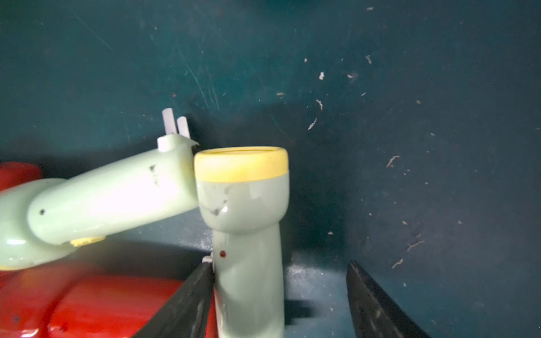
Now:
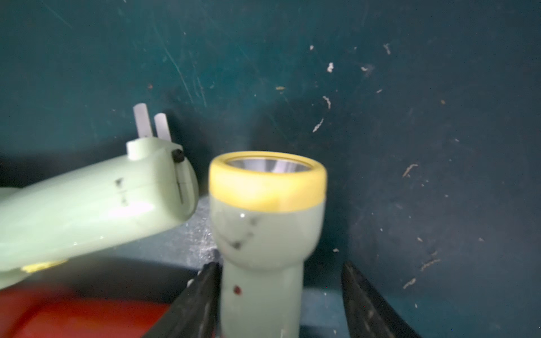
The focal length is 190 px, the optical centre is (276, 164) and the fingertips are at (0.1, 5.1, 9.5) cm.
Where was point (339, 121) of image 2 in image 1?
[330, 120]
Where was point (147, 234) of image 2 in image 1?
[171, 213]
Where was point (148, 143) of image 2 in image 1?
[175, 138]
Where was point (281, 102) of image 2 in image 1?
[281, 105]
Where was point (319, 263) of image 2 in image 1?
[315, 244]
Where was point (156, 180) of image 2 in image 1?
[180, 166]
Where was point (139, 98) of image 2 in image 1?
[165, 105]
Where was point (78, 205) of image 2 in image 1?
[120, 187]
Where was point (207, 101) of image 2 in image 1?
[220, 106]
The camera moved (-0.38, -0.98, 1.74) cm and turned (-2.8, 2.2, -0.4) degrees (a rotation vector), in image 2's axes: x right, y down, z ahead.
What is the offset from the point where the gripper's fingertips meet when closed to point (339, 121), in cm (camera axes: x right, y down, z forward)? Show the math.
Match in image 1: (330, 120)
Lens distortion: small
Without the rotation = (330, 120) rotated by (2.8, -2.2, 0.4) degrees = (323, 111)
Disparity in x = 323 − 339 = -16 px
Pixels from centre = 323 − 276 = 47 px
Depth = (focal length × move right − pixels from centre × move ahead) ÷ disparity = (190 × (-0.38) − 47 × 1.74) ÷ (-16) = (-72.2 − 81.78) ÷ (-16) = -153.98 ÷ (-16) = 9.6 cm
Right of the camera = (x − centre x) × depth ÷ focal length = (339 − 276) × 9.6 ÷ 190 = 3.2 cm
Down from the camera = (y − centre y) × depth ÷ focal length = (121 − 164) × 9.6 ÷ 190 = -2.2 cm
From the fingertips = (right, down, depth) − fingertips = (3.2, -2.2, 9.6) − (0.1, 5.1, 9.5) = (3.1, -7.3, 0.1) cm
Between the fingers? no
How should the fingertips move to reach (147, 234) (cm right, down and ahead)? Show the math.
Match in image 1: (171, 213)
Lens distortion: small
Without the rotation = (171, 213) rotated by (2.8, -2.2, 0.4) degrees = (162, 203)
Disparity in y = 203 − 234 = -31 px
Pixels from centre = 203 − 164 = 39 px
Depth = (focal length × move down − pixels from centre × move ahead) ÷ disparity = (190 × (-0.98) − 39 × 1.74) ÷ (-31) = (-186.2 − 67.86) ÷ (-31) = -254.06 ÷ (-31) = 8.2 cm
Right of the camera ≈ -5.6 cm
Down from the camera ≈ 2.8 cm
From the fingertips = (right, down, depth) − fingertips = (-5.6, 2.8, 8.2) − (0.1, 5.1, 9.5) = (-5.7, -2.3, -1.3) cm
Between the fingers? no
